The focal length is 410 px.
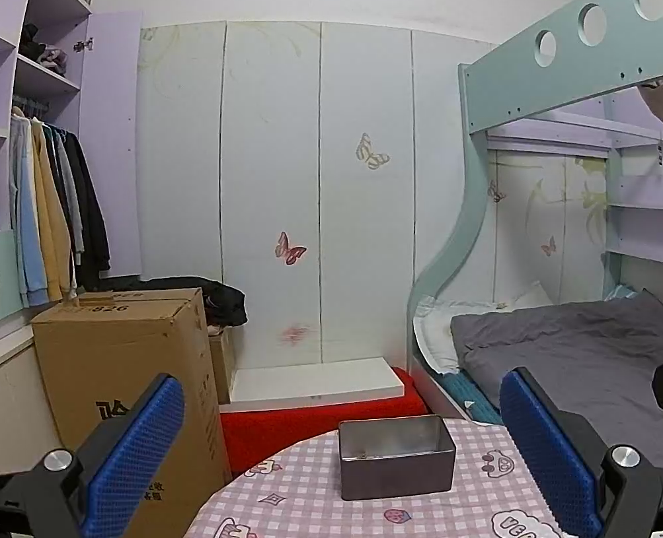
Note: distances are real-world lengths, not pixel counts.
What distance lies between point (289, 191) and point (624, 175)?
1718 millimetres

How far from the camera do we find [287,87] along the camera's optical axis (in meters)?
1.524

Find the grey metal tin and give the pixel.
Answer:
[396, 457]

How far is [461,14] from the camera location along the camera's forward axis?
1.579 metres

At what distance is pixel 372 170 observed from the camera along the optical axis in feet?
5.318

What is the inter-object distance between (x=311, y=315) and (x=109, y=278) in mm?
841

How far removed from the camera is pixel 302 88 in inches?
60.35

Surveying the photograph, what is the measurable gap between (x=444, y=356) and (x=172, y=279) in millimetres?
1060

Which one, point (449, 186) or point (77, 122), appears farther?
point (449, 186)

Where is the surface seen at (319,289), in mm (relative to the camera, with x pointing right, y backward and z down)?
(-49, -1671, 83)

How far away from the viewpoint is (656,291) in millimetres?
1540

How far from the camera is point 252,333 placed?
1.660 m

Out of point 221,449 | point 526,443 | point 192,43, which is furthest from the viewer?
point 192,43

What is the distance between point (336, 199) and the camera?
1.621 m

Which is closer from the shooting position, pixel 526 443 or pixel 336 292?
pixel 526 443

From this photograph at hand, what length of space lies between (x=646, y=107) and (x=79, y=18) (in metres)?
2.630

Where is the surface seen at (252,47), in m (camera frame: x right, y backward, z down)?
(-0.330, -1.477, -0.902)

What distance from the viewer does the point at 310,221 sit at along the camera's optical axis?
1622 millimetres
